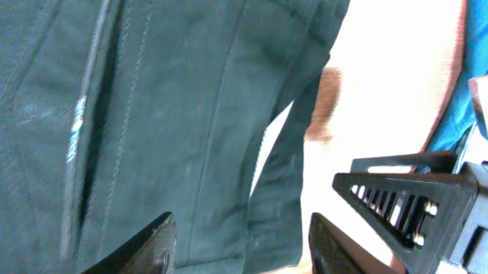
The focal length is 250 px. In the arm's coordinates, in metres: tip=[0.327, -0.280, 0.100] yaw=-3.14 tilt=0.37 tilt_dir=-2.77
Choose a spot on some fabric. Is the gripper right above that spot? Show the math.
Fabric: at (206, 64)
Spot straight below the gripper: (194, 138)
Offset right in the image ~ 0.011 m
Offset up in the image ~ 0.055 m
Image right, in the arm's axes = (cos(yaw), sin(yaw)) = (cos(-3.14), sin(-3.14)) = (-1.000, -0.002)
Image up, in the arm's axes = (-sin(yaw), cos(yaw)) = (0.002, -1.000)
Move = offset right * image right + offset up * image up = 0.011 * (-1.000, -0.002) + 0.055 * (0.002, -1.000) = (-0.011, -0.055) m
Goal = tip + move = (0.327, -0.280) + (-0.011, -0.055) = (0.316, -0.335) m
Length of the move = sqrt((-0.011)**2 + (-0.055)**2) = 0.056 m
Lined up (within 0.02 m)? 0.056 >= 0.02, so no
